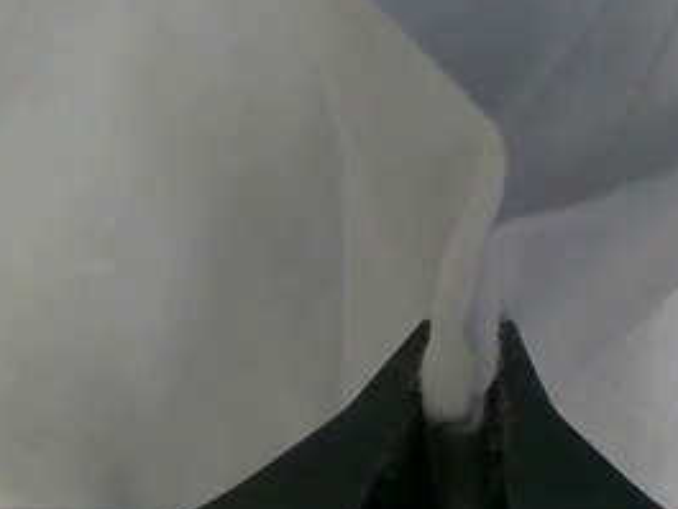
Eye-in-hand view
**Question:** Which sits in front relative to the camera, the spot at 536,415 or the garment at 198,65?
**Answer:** the spot at 536,415

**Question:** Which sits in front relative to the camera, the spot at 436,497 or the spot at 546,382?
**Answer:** the spot at 436,497

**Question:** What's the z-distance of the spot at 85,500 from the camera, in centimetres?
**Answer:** 23.8 cm

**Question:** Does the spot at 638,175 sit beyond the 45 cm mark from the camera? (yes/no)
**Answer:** no

